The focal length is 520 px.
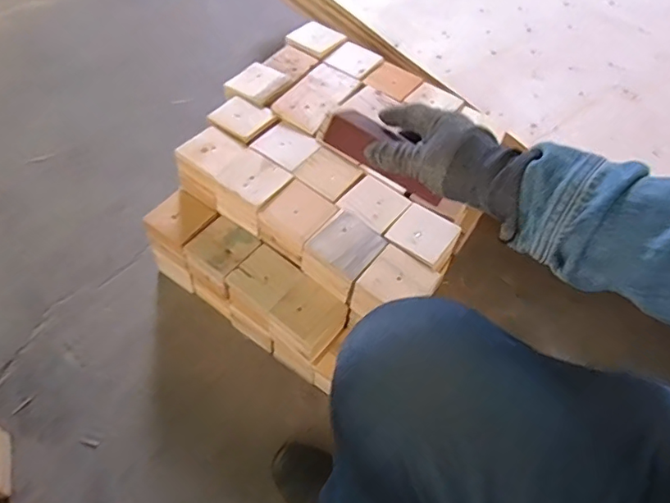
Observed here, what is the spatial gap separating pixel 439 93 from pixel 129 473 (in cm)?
87.0

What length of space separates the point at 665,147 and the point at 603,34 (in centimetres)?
36.8

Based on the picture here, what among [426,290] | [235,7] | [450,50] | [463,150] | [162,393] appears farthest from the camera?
[235,7]

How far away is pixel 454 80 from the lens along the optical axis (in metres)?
1.128

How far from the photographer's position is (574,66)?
3.944ft

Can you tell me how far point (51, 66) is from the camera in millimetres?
1395

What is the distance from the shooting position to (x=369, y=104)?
979mm

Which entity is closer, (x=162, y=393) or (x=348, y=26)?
(x=162, y=393)

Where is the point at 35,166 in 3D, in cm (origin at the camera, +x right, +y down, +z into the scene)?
(-65.8, -18.7, 114.7)

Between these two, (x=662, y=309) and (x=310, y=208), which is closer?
(x=662, y=309)

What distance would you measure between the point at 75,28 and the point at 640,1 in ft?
5.043

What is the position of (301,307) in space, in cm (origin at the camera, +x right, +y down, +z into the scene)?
(-5.3, 8.8, 81.3)

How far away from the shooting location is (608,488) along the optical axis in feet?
1.219

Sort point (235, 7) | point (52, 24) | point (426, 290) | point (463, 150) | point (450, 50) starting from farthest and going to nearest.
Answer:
point (235, 7) → point (52, 24) → point (450, 50) → point (426, 290) → point (463, 150)

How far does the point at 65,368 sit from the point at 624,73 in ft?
4.350

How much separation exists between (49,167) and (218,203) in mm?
509

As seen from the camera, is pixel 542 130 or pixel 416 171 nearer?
pixel 416 171

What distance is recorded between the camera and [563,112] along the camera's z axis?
110.7cm

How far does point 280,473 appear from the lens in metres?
0.805

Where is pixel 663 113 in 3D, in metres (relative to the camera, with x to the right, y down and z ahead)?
(0.719, -0.301, 1.130)

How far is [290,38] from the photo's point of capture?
1074 mm

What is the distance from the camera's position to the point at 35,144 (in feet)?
3.920

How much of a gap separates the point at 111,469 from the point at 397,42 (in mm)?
1033
